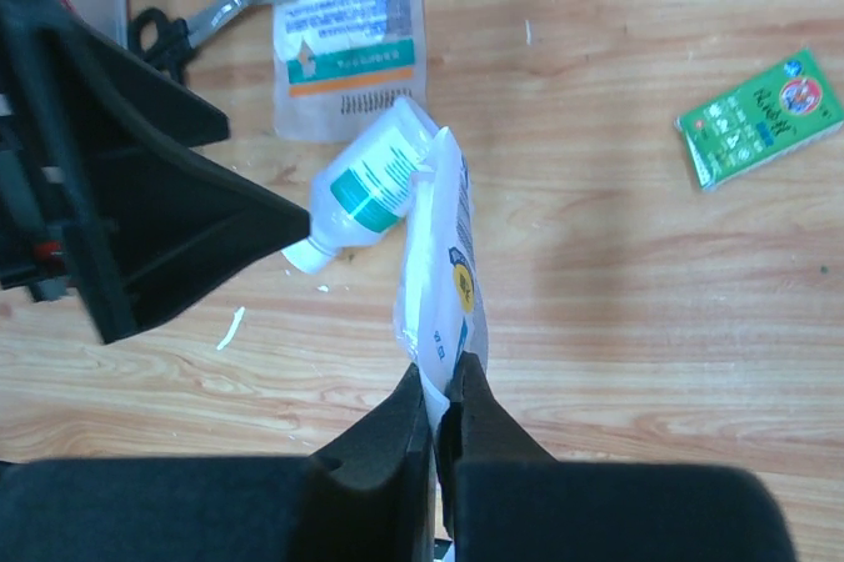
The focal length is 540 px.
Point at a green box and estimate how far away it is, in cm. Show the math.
Pixel: (779, 111)
Endpoints: (741, 85), (777, 157)
Size in pixels = sqrt((777 - 741)^2 + (157 - 85)^2) = 80 px
Physical size ≈ 3.5 cm
Distance from the camera = focal length * physical size / size in pixels = 540 * 3.5 / 80 = 23.6 cm
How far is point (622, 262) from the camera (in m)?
0.261
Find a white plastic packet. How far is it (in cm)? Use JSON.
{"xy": [349, 43], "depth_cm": 29.5}
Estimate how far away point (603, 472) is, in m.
0.033
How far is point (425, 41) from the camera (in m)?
0.287
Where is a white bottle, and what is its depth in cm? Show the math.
Pixel: (360, 190)
Endpoints: (333, 162), (394, 223)
Size in pixels = sqrt((394 - 333)^2 + (223 - 162)^2) = 86 px
Physical size ≈ 4.1 cm
Distance from the camera = focal length * physical size / size in pixels = 540 * 4.1 / 86 = 25.7 cm
